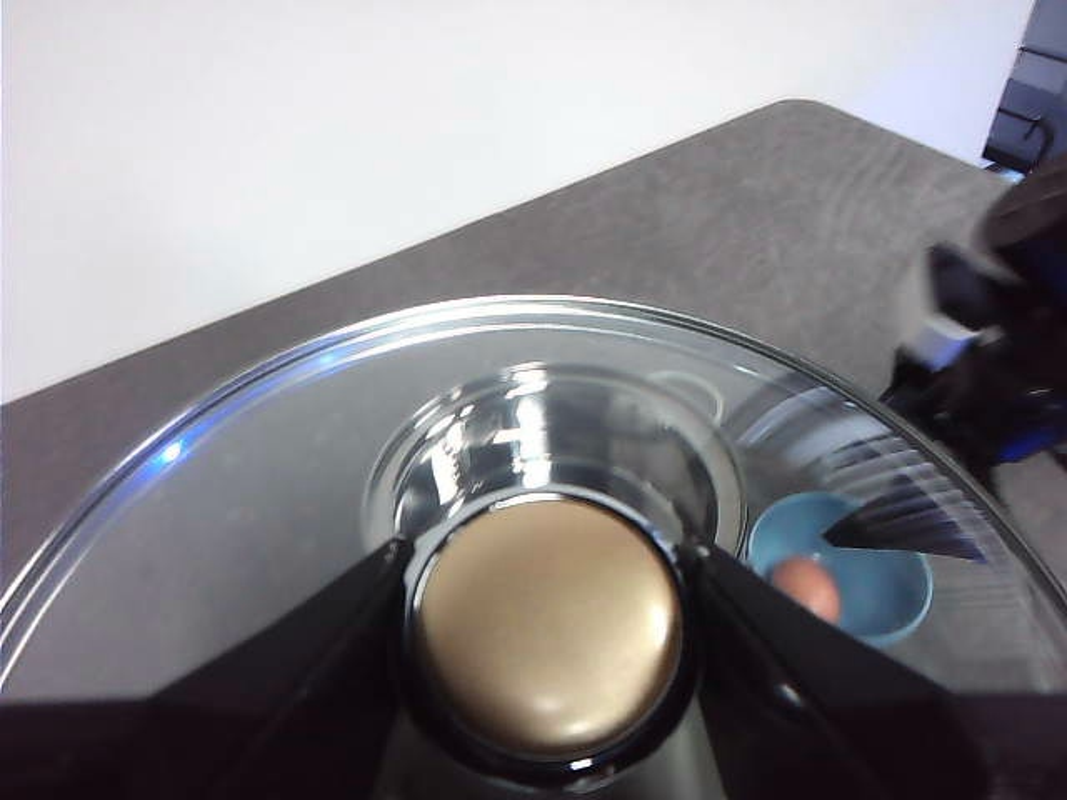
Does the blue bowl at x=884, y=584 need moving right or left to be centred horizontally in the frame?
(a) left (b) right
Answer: a
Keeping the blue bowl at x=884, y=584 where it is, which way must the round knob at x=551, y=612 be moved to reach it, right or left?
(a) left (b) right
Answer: b
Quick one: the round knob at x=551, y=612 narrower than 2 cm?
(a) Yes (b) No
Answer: b
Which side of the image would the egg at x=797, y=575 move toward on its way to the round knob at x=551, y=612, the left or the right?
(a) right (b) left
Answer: b
